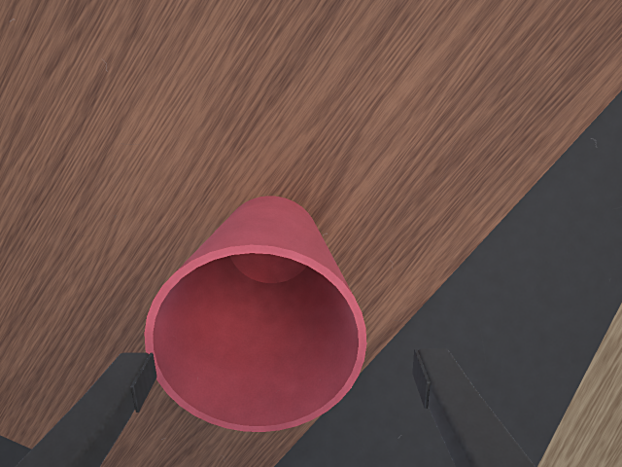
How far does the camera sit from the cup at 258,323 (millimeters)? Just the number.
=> 228
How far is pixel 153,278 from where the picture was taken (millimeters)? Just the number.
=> 262
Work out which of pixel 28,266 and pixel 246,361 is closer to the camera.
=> pixel 246,361
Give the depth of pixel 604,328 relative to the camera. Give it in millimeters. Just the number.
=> 291
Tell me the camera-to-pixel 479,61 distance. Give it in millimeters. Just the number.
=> 225
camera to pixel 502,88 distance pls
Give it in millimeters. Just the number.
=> 230
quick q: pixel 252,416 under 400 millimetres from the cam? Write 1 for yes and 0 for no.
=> 1
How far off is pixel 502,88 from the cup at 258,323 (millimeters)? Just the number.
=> 183
